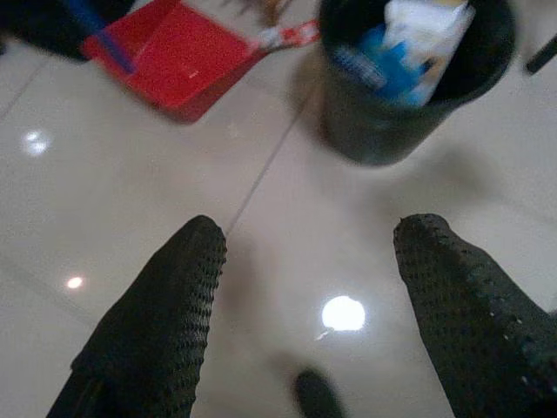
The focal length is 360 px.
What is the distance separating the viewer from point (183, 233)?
0.302ft

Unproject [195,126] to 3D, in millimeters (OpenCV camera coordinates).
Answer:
(-188, -180, 768)

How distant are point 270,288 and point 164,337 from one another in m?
0.624

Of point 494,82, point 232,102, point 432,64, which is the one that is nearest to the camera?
point 494,82

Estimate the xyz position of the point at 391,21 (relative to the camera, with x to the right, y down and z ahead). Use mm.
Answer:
(176, -305, 570)

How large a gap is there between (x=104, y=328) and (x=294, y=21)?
849mm

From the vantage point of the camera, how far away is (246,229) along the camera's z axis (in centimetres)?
70.8

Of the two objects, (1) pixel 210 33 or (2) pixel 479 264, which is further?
(1) pixel 210 33

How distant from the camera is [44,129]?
0.809 m

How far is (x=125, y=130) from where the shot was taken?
2.590 ft

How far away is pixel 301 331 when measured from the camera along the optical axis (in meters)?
0.650

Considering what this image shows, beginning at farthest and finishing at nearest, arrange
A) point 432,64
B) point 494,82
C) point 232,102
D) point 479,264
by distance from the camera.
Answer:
point 232,102 → point 432,64 → point 494,82 → point 479,264

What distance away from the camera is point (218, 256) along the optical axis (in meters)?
0.096

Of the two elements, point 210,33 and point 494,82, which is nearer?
point 494,82

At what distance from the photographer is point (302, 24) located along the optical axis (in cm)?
78.0

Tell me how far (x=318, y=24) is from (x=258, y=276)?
44.0cm

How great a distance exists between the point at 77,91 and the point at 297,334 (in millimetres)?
731

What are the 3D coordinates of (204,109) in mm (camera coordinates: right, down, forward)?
(-166, -213, 752)

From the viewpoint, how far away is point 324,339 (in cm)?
64.4

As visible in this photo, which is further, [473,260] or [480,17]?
[480,17]

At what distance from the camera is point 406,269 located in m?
0.098

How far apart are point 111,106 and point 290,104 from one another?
40.8cm

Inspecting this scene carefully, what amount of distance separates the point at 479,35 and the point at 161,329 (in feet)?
2.000
